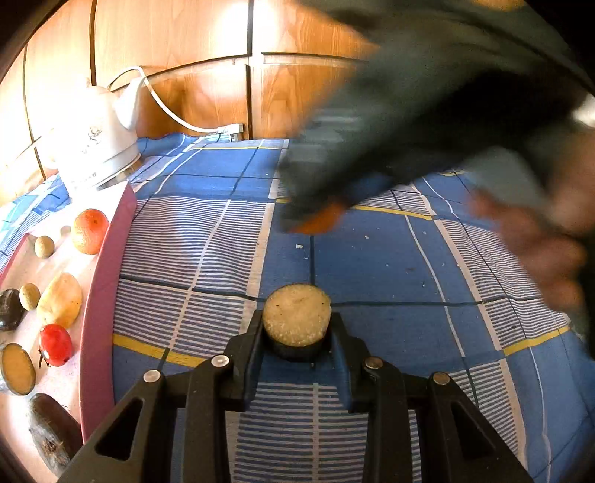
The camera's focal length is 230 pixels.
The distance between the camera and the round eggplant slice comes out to 10 centimeters.
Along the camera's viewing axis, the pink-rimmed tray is 10 centimeters out.
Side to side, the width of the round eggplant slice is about 3 centimeters.
